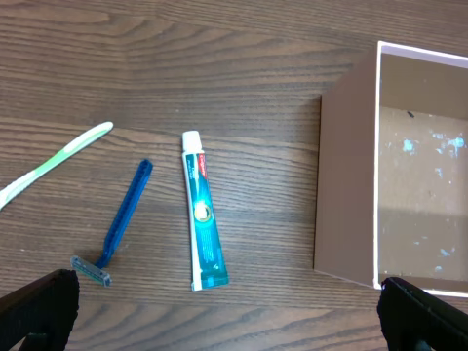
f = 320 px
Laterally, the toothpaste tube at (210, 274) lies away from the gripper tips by 1.5 centimetres to the left.
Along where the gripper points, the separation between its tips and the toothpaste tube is 14.5 centimetres.
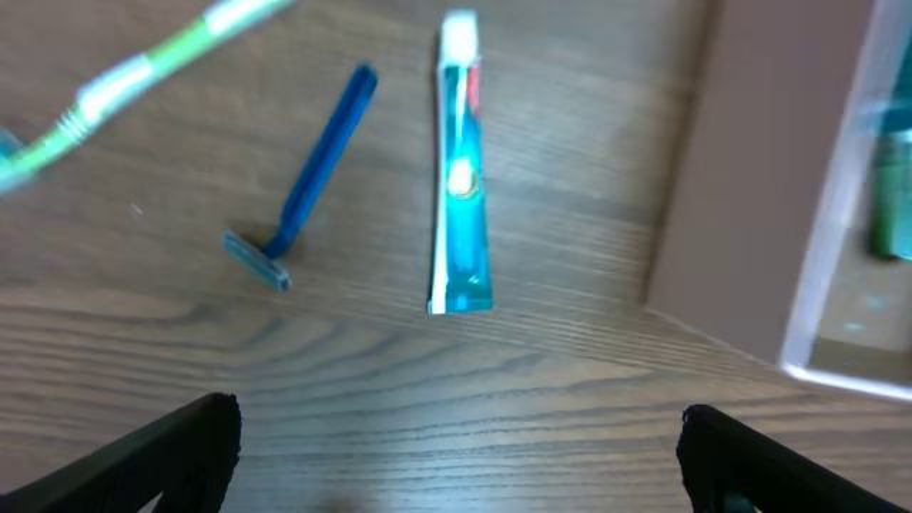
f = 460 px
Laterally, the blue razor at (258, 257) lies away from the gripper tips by 9.5 centimetres to the left.
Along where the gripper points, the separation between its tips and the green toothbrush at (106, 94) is 15.4 centimetres.
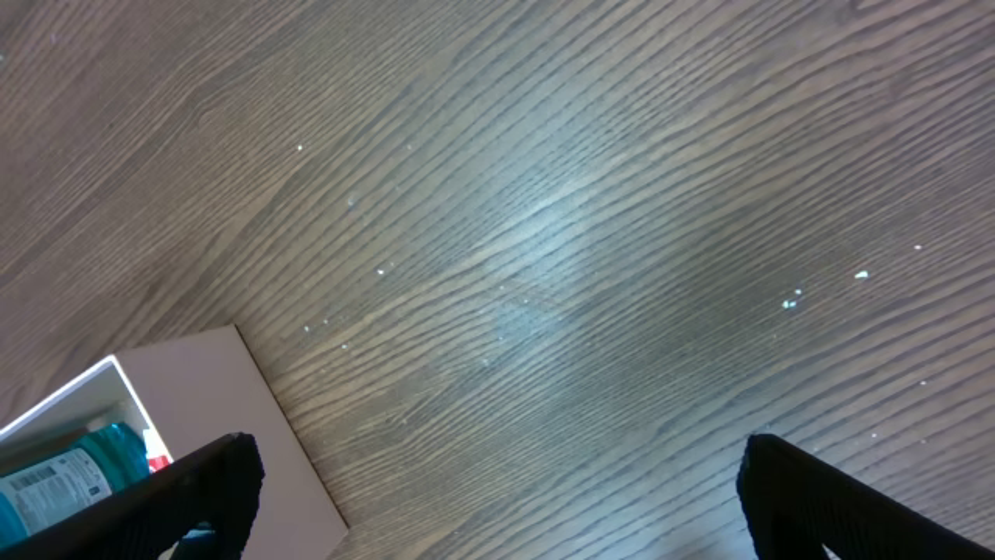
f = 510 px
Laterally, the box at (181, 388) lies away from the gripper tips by 20.2 centimetres to the left.
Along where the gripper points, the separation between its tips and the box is 19.1 centimetres.
